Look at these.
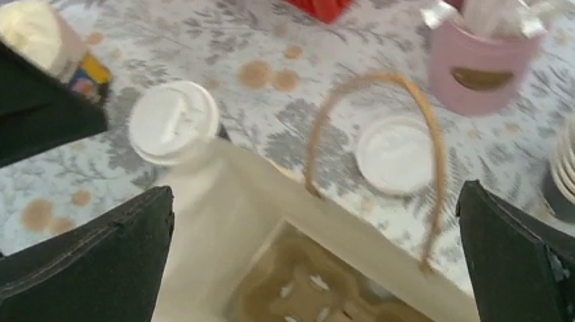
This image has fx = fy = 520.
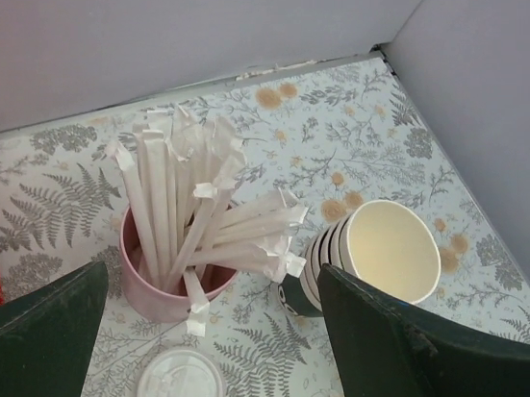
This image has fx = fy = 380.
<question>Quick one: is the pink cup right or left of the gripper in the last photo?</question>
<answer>left</answer>
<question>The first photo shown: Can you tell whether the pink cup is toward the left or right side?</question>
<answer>right</answer>
